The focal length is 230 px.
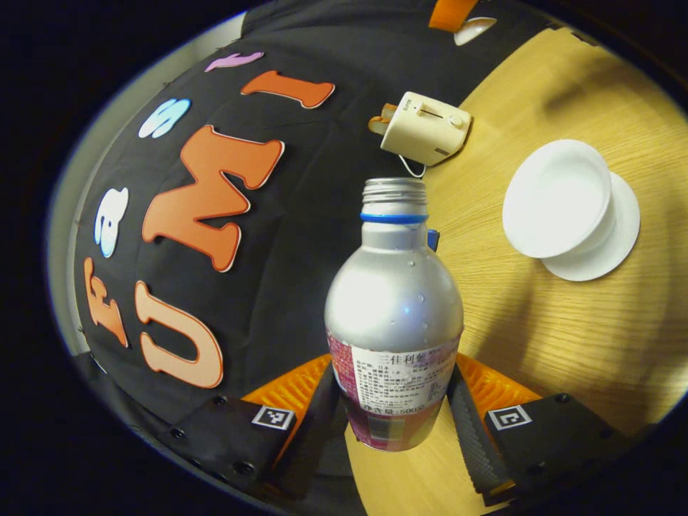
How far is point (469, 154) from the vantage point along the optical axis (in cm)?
29.6

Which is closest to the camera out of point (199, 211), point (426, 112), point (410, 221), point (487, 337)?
point (410, 221)

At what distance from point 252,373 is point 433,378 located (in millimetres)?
469

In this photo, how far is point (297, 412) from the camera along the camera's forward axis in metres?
0.070

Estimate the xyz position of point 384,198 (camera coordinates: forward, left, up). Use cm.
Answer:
(7.6, -1.4, 2.4)

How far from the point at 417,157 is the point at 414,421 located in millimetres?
484

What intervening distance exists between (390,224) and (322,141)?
529 mm

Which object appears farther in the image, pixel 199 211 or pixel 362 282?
pixel 199 211

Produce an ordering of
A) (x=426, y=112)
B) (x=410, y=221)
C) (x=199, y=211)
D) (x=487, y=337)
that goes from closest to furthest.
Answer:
(x=410, y=221) < (x=487, y=337) < (x=426, y=112) < (x=199, y=211)

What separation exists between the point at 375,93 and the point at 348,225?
0.484 meters

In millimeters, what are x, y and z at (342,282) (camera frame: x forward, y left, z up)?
(87, 1, -10)

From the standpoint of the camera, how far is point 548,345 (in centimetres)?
8.5

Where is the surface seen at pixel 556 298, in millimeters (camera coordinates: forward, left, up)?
(92, -127, -28)

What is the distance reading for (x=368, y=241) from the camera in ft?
0.277

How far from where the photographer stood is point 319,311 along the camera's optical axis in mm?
450

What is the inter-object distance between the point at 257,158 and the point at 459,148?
1.362 feet

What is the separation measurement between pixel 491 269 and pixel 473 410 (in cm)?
15.3

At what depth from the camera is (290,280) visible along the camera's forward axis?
1.460 feet

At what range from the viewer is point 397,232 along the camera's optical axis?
0.255 ft

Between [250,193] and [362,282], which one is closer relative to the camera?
[362,282]

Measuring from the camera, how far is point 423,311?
0.071m

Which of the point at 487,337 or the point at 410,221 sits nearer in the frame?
the point at 410,221

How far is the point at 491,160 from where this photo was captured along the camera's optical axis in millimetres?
224
